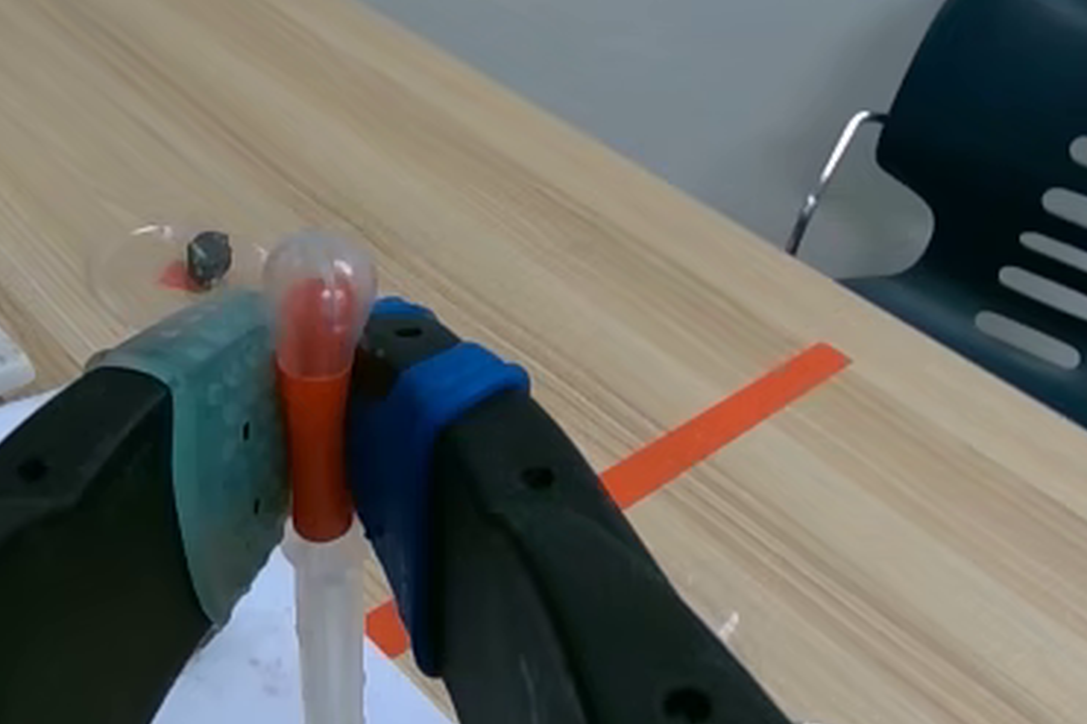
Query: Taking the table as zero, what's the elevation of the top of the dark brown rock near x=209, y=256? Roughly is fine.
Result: 21 mm
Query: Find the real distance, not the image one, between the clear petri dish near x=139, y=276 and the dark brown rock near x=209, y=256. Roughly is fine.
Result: 37 mm
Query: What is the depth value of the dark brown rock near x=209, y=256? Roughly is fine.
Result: 533 mm
